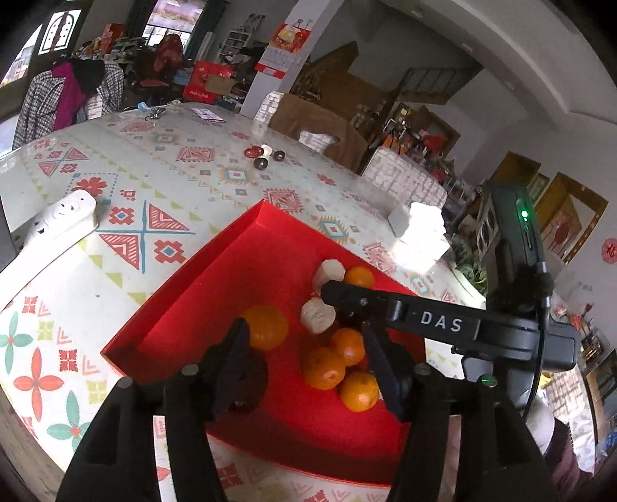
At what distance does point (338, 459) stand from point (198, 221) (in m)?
0.263

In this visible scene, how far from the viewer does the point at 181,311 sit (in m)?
0.160

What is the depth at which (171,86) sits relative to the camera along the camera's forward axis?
2.066 m

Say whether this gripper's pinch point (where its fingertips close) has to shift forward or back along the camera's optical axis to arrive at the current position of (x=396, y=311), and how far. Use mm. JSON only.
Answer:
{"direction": "back", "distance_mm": 28}

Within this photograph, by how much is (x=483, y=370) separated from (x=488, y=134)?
5.155 m

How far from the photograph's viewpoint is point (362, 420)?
0.160m

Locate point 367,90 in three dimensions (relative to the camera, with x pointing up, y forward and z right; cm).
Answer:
(283.6, 313.5, 100.3)

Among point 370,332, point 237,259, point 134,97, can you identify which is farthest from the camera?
point 134,97

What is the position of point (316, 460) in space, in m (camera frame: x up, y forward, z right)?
(-0.139, 0.122, 0.006)

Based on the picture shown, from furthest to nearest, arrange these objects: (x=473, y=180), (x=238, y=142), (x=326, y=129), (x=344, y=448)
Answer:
(x=473, y=180)
(x=326, y=129)
(x=238, y=142)
(x=344, y=448)

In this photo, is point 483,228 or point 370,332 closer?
point 370,332

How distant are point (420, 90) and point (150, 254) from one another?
5.007 meters

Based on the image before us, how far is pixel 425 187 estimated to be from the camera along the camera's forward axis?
90.0cm

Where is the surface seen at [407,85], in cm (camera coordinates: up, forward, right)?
(331.2, 328.5, 189.4)

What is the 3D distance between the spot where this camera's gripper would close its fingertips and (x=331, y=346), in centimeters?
6.7

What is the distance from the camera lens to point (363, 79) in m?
3.373

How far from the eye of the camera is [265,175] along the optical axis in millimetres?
398

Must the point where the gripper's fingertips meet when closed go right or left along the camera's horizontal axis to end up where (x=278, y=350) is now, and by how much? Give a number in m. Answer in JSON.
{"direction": "left", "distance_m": 0.022}

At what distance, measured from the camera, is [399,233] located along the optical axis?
0.468 meters

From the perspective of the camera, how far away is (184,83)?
7.103ft

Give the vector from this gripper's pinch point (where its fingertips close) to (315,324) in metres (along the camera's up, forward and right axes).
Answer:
(-0.020, 0.065, 0.007)

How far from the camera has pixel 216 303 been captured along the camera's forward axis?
0.180 meters

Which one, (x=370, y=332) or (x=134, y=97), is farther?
(x=134, y=97)

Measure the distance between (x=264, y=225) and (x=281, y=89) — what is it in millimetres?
2496

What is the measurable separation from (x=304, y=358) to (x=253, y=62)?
9.307ft

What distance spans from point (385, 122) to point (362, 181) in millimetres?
2413

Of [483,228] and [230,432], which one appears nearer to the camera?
[230,432]
